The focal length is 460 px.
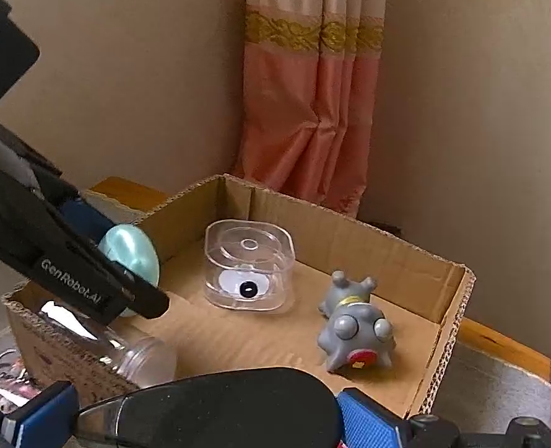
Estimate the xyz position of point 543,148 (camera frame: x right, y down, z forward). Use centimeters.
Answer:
(57.8, -17.6, 86.1)

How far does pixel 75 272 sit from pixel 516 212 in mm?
993

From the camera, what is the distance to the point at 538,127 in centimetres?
85.2

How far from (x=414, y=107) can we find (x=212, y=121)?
45.7 cm

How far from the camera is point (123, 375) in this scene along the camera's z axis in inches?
9.04

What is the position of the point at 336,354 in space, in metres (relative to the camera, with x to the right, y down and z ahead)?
(0.044, 0.089, 0.310)

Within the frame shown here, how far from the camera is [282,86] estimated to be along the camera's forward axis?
0.766 meters

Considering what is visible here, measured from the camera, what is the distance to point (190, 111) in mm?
771

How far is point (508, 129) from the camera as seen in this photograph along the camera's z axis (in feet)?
2.925

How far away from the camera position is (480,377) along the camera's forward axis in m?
0.350

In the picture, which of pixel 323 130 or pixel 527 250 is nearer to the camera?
pixel 323 130

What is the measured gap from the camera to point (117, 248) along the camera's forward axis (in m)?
0.265

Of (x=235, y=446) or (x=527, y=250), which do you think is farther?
(x=527, y=250)

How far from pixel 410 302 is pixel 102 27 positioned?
0.496m

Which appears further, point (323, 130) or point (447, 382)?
point (323, 130)

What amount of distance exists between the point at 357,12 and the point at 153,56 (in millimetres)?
335

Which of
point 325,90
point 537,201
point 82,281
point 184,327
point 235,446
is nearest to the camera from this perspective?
point 235,446

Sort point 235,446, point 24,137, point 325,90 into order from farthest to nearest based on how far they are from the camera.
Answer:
point 325,90, point 24,137, point 235,446

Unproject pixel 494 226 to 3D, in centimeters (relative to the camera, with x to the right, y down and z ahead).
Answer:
(50.8, -0.8, 98.5)

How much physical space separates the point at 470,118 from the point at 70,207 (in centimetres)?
88.5

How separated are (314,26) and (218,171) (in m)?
0.360

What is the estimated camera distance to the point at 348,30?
0.700 meters

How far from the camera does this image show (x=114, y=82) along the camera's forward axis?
596 millimetres
